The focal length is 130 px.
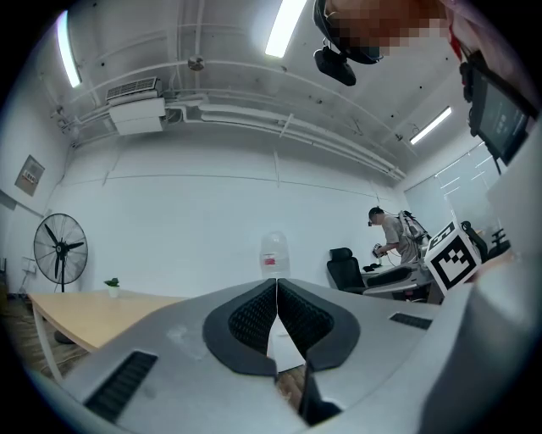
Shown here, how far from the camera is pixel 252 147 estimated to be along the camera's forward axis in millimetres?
1859

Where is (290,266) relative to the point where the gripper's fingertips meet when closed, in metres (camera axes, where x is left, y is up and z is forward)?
(-0.180, -0.507, 1.237)

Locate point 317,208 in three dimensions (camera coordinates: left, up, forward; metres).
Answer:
(-0.614, 0.096, 1.759)

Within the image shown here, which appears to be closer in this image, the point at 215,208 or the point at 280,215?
the point at 215,208

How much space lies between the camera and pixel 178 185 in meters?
1.293

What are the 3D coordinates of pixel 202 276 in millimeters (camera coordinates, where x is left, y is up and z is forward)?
(673, -580, 1057)

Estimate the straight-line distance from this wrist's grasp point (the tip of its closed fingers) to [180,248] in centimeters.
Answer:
136.5

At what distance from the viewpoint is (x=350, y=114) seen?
213.2 cm

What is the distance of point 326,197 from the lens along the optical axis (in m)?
1.912

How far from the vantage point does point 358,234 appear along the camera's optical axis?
1850mm

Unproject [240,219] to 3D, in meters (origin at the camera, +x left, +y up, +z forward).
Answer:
(0.370, -0.047, 1.377)

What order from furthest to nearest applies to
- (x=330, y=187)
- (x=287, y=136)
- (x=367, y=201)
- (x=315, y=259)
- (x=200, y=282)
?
(x=367, y=201), (x=330, y=187), (x=287, y=136), (x=315, y=259), (x=200, y=282)

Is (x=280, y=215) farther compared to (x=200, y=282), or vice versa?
(x=280, y=215)

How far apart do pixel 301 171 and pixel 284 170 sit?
12.47 inches

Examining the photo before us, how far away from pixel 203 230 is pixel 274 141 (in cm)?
184.3

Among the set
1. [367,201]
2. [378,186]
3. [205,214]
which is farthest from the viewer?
[378,186]

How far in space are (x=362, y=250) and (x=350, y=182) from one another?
1.336m

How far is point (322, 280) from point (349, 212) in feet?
3.993

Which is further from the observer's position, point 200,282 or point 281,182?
point 281,182

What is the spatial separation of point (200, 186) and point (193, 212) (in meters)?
0.330

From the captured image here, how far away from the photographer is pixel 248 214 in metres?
1.433

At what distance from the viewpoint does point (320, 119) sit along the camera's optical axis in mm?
2180

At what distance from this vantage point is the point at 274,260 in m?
1.099

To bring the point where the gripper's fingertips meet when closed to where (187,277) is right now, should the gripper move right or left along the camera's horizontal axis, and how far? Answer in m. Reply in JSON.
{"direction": "left", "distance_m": 0.822}

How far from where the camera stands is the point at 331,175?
7.168 feet

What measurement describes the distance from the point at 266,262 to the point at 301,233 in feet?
2.001

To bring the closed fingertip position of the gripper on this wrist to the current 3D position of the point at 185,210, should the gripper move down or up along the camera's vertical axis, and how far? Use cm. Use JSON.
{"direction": "up", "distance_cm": 10.8}
